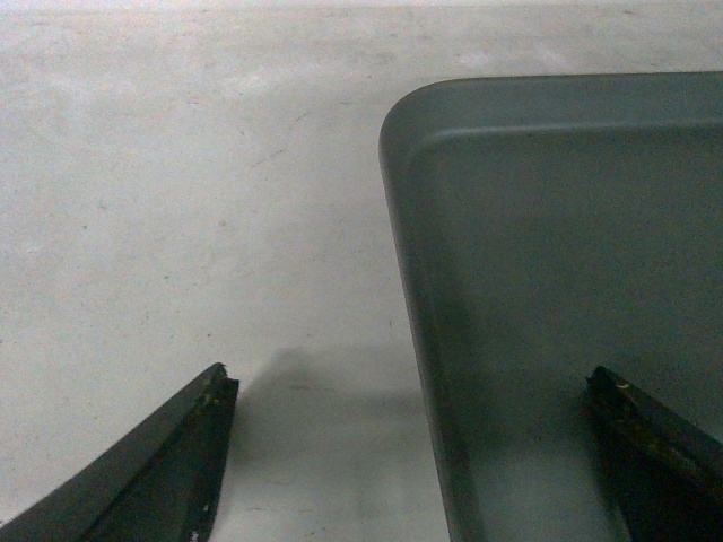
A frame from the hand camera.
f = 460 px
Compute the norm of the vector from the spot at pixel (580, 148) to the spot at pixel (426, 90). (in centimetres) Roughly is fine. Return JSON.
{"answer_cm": 6}
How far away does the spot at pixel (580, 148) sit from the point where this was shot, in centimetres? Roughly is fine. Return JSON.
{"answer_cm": 16}
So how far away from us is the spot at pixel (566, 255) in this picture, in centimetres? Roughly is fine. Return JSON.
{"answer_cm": 13}
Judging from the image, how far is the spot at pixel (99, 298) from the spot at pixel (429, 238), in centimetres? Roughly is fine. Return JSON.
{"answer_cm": 9}
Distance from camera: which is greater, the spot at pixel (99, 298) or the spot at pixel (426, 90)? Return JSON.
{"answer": "spot at pixel (426, 90)"}
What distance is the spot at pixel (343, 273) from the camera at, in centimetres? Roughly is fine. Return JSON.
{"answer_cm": 13}
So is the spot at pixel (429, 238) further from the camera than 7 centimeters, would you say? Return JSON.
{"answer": true}
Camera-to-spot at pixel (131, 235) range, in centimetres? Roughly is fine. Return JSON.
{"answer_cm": 13}
